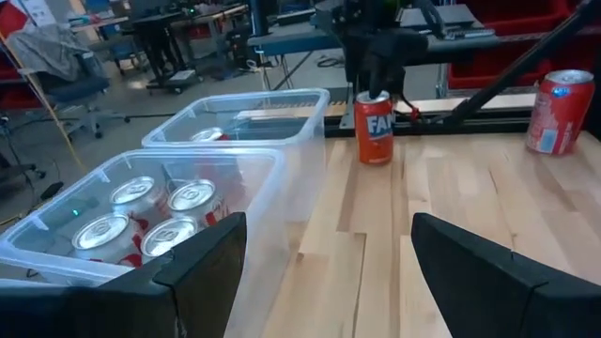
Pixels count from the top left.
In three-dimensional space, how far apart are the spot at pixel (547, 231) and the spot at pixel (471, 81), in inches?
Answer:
Around 82.1 inches, point to point.
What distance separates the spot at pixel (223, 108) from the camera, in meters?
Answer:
The spot at pixel (223, 108) sits about 0.543 meters away.
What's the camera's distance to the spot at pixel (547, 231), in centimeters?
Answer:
37.2 centimeters or so.
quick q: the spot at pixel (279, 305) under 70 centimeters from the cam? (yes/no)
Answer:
yes
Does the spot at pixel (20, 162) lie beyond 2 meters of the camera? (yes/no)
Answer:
yes
